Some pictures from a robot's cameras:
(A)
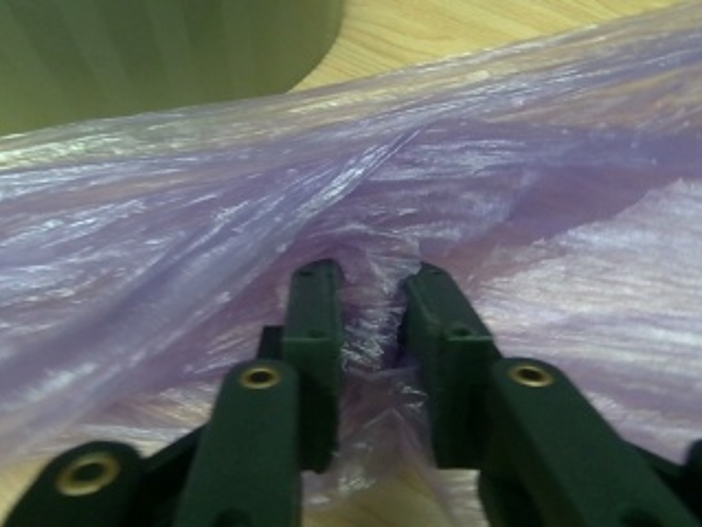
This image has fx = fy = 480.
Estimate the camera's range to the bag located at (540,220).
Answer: 11.6 cm.
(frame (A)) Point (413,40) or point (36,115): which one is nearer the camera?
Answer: Point (36,115).
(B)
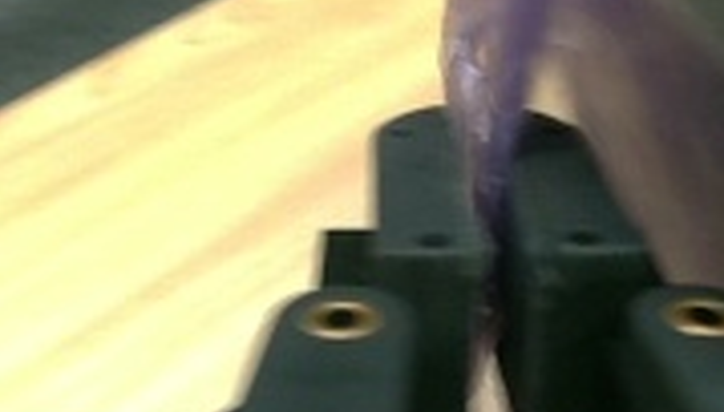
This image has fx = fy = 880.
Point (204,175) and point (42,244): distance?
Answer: 5.7 cm.
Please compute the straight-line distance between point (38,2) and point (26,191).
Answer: 121.0 cm.
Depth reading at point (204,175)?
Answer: 30.6 cm.
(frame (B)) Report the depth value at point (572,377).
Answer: 7.9 cm.
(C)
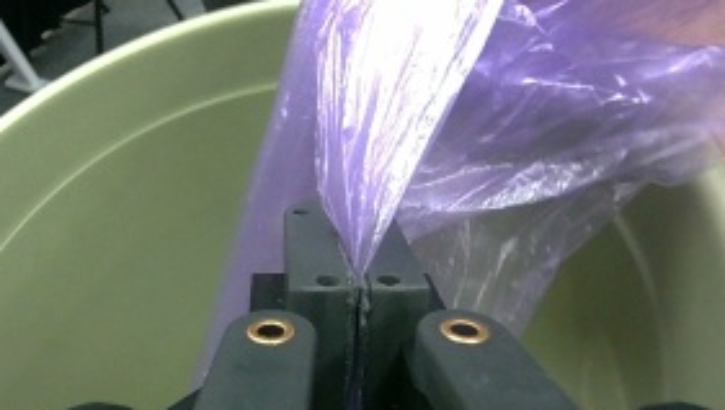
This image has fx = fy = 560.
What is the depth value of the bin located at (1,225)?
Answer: 17.7 cm.
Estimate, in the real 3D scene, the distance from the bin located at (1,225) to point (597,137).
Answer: 18.1 cm.
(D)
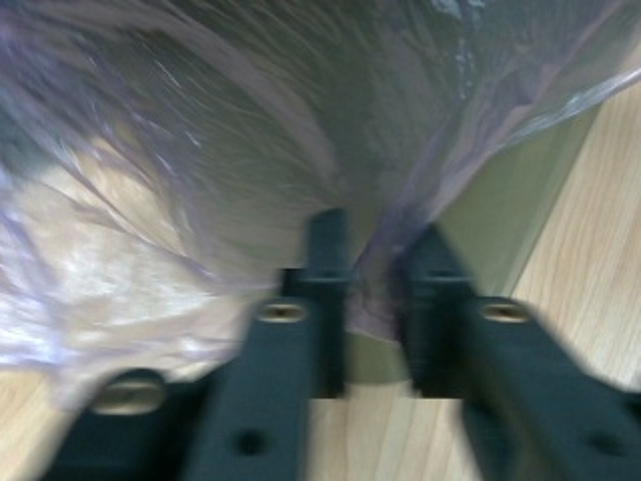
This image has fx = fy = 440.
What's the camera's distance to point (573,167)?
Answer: 29.5 cm.
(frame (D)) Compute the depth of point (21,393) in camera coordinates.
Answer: 24.1 cm.
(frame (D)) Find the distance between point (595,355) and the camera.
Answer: 20.6 cm.
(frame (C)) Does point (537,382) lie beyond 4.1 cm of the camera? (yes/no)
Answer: Yes.
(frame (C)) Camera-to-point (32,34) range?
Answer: 191.8 cm.
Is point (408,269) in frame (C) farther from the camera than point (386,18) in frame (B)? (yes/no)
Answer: No.
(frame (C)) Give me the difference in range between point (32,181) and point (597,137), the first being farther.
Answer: 6.6 cm.
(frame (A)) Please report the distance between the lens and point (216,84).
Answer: 12.4 cm.
